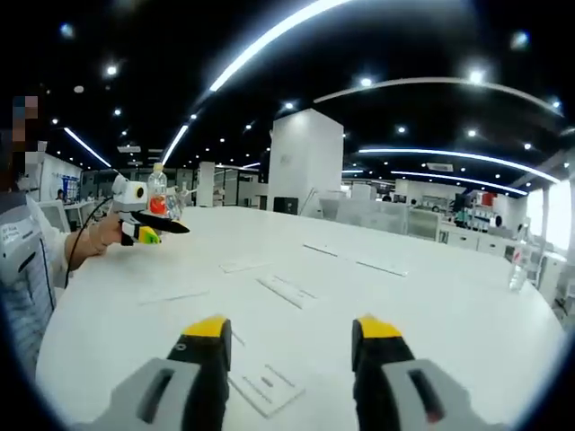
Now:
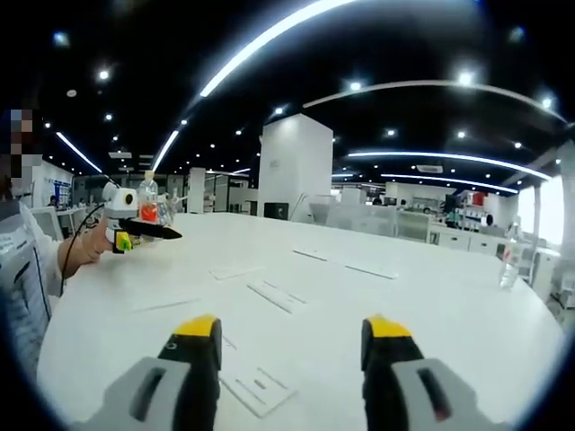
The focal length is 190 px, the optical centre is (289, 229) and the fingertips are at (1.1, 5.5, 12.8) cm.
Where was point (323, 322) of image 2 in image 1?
[334, 318]
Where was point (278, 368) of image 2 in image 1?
[287, 365]
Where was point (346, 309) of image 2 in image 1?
[356, 305]
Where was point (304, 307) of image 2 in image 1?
[313, 302]
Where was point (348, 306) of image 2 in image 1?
[358, 302]
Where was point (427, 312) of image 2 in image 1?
[436, 310]
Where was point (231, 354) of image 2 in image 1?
[239, 351]
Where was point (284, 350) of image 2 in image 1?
[293, 346]
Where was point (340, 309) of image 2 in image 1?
[351, 305]
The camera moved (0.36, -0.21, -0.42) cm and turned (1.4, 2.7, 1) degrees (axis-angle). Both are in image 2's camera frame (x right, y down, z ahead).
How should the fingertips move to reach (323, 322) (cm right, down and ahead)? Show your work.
Match in image 1: (334, 318)
Lens distortion: small
Corrected for the turn = (334, 318) rotated by (-1.4, -2.7, -1) degrees = (327, 322)
Disparity in x = 327 − 323 = 4 px, too small to triangulate
Depth by eye ≈ 20.8 cm
Right of the camera ≈ 4.2 cm
Down from the camera ≈ 11.3 cm
Offset = (right, down, depth) − fingertips = (4.2, 11.3, 20.8) − (1.1, 5.5, 12.8) = (3.1, 5.8, 8.0) cm
Between the fingers? no
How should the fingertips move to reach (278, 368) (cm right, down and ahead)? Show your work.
Match in image 1: (287, 365)
Lens distortion: too large to triangulate
Depth by eye ≈ 13.3 cm
Right of the camera ≈ -0.9 cm
Down from the camera ≈ 12.2 cm
Offset = (right, down, depth) − fingertips = (-0.9, 12.2, 13.3) − (1.1, 5.5, 12.8) = (-2.0, 6.7, 0.5) cm
Between the fingers? no
